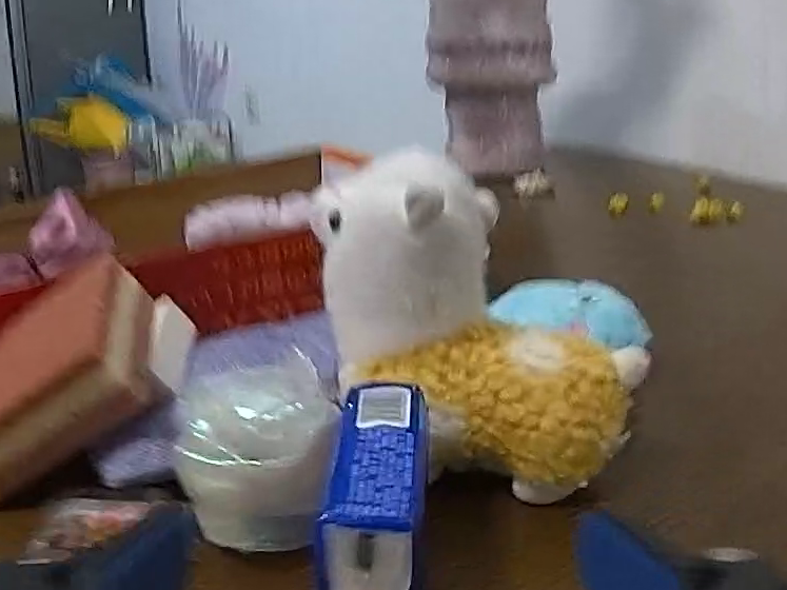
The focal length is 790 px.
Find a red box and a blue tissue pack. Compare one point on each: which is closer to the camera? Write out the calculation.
Red box: pixel (234, 277), depth ~ 37.0 cm
Blue tissue pack: pixel (373, 525), depth ~ 18.8 cm
Depths: 18.8 < 37.0
Answer: blue tissue pack
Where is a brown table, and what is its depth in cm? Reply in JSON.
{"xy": [759, 357], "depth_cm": 37.3}
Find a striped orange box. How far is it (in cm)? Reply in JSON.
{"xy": [42, 394], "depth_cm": 26.1}
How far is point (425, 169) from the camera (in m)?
0.26
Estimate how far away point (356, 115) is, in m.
1.56
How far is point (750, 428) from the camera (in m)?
0.31
